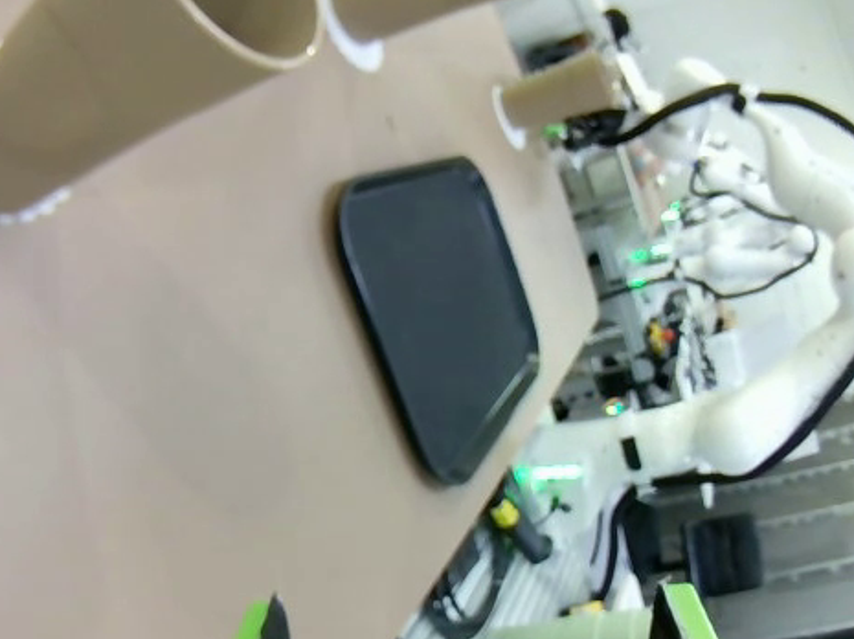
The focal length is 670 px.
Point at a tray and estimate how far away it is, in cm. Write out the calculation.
Location: (438, 313)
Edges: (396, 171), (491, 445)
Size in pixels = √((491 - 396)² + (445 - 171)²) = 290 px
Physical size ≈ 26.4 cm
Distance from the camera = focal length × physical size / size in pixels = 670 × 26.4 / 290 = 61.0 cm
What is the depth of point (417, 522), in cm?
50.4
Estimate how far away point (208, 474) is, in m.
0.34
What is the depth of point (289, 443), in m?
0.40
